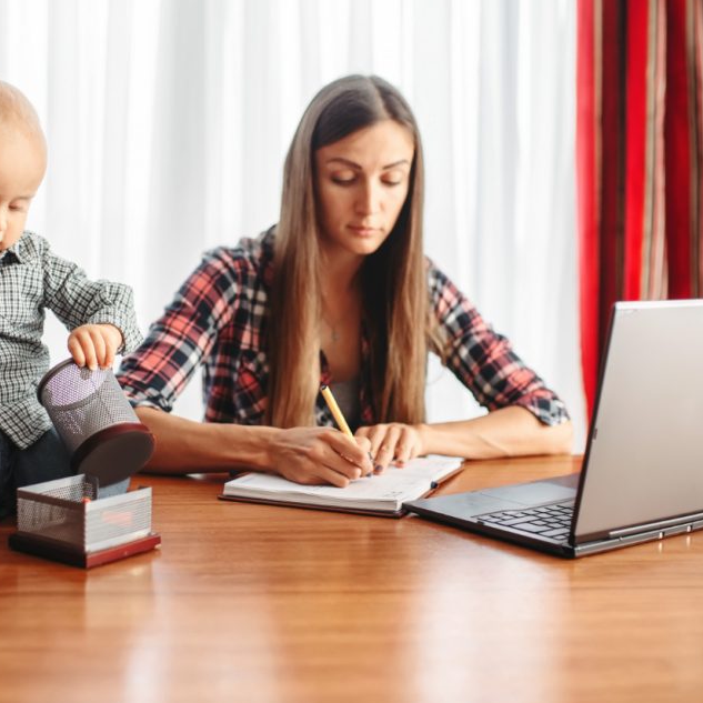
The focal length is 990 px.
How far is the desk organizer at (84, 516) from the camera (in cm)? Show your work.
Edge pixels: (17, 513), (160, 537)
Physical size ≈ 13.9 cm
Size in the image = √((160 - 17)² + (537 - 513)²) = 145 px
Distance = focal length × physical size / size in the image = 990 × 13.9 / 145 = 94.9 cm
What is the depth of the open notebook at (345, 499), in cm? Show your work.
Edge pixels: (220, 495), (461, 470)
Physical size ≈ 29.3 cm
Size in the image = √((461 - 220)² + (495 - 470)²) = 242 px
Distance = focal length × physical size / size in the image = 990 × 29.3 / 242 = 119.9 cm
